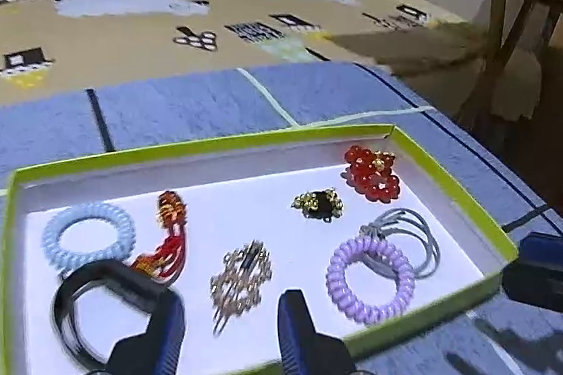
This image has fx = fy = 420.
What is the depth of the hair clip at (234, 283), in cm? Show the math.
Physical size ≈ 2.6 cm
Endpoints: (223, 269), (252, 307)
Apparent size = √((252 − 223)² + (307 − 269)²) = 48 px
Distance from the camera = focal length × physical size / apparent size = 420 × 2.6 / 48 = 22.8 cm
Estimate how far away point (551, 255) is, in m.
0.150
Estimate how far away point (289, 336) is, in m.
0.099
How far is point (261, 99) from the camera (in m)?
0.377
